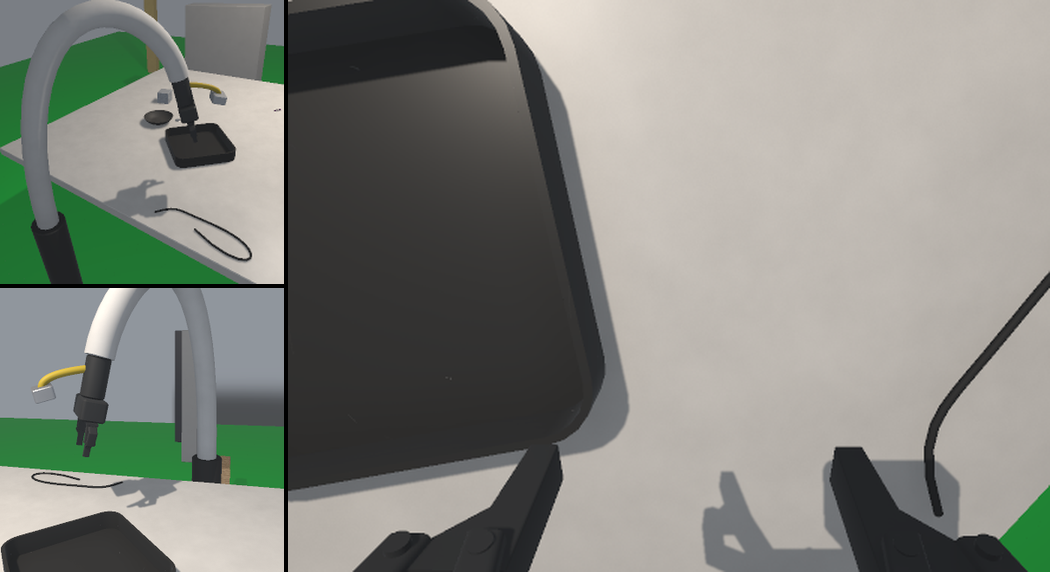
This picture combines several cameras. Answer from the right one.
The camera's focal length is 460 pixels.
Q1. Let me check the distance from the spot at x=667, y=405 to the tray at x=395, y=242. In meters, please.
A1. 0.170 meters

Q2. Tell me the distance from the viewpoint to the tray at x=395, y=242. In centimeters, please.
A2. 25.4 centimeters

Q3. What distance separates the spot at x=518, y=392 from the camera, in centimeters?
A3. 26.4 centimeters

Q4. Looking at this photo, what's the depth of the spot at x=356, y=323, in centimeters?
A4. 26.1 centimeters

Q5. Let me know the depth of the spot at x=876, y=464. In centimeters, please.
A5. 26.7 centimeters

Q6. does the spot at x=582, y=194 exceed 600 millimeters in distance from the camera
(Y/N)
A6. N

